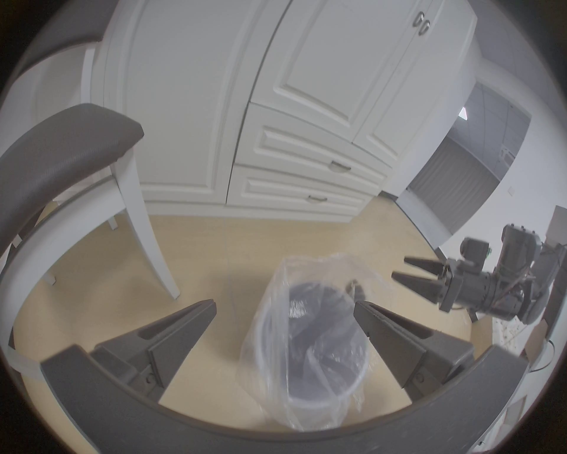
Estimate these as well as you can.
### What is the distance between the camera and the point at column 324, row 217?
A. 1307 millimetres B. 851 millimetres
B. 851 millimetres

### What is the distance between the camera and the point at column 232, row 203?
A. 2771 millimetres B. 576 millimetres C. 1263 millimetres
B. 576 millimetres

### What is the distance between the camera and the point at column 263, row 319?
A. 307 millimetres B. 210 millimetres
B. 210 millimetres

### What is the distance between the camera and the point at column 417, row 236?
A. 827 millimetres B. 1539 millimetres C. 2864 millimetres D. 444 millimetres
B. 1539 millimetres

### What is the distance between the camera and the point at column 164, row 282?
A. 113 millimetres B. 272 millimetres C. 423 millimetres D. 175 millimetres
B. 272 millimetres

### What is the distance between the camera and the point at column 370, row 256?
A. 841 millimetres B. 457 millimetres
A. 841 millimetres

